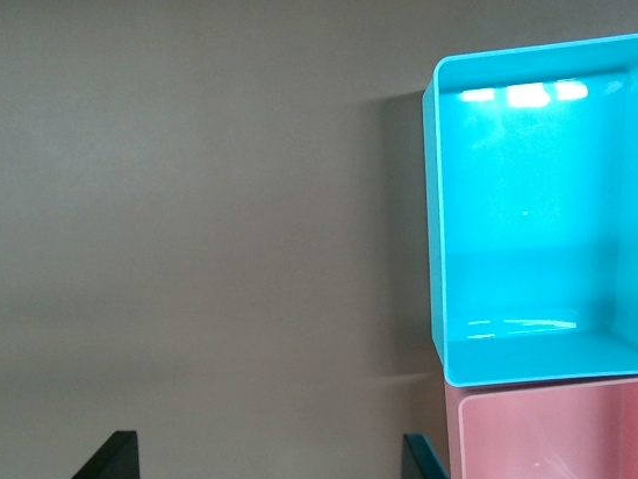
Is the gap between the fingertips and the blue bin at (437, 233) smaller than 0.66 metres? Yes or no? -> Yes.
